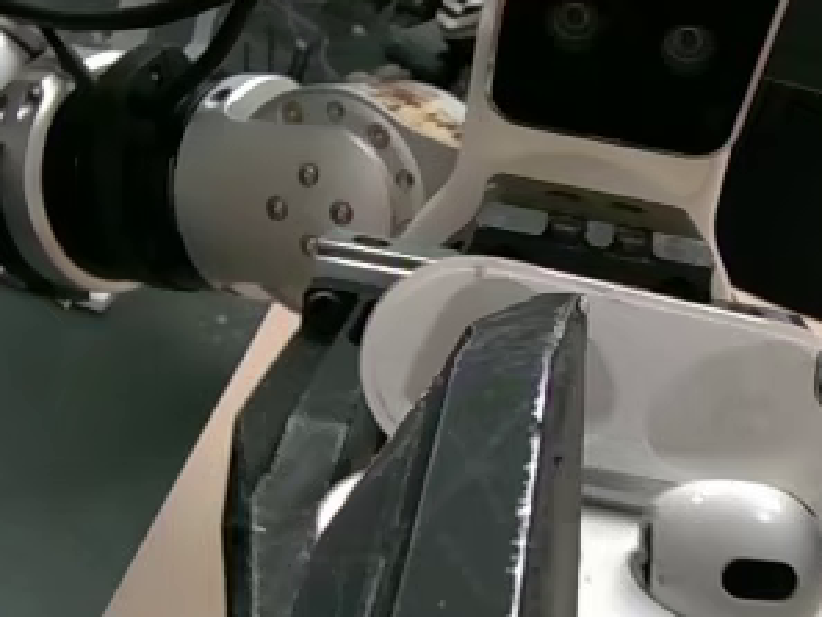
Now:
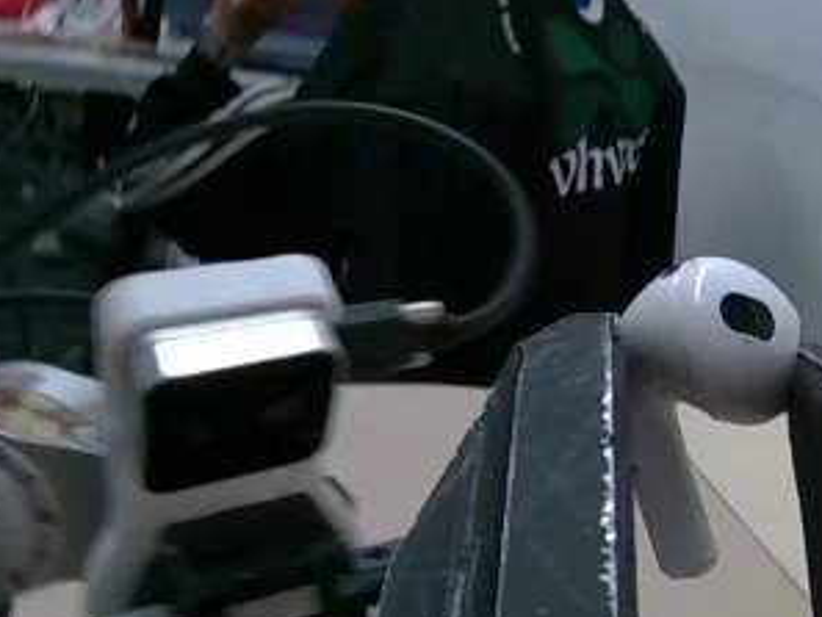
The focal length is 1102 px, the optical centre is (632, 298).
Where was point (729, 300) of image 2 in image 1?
moved
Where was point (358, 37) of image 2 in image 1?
out of view
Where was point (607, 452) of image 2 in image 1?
on the gripper
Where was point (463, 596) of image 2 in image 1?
on the gripper
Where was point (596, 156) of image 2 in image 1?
out of view
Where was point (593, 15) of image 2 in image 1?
out of view
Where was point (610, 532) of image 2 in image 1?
on the gripper
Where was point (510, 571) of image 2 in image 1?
on the gripper
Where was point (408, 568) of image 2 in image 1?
on the gripper
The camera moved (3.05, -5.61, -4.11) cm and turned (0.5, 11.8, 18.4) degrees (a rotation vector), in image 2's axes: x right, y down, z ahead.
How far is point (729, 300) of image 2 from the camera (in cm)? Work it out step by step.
In image 1: it moved, so can't triangulate
Estimated depth: about 10.0 cm
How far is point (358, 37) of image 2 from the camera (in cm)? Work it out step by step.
In image 1: out of view, so can't triangulate
Estimated depth: about 100.2 cm
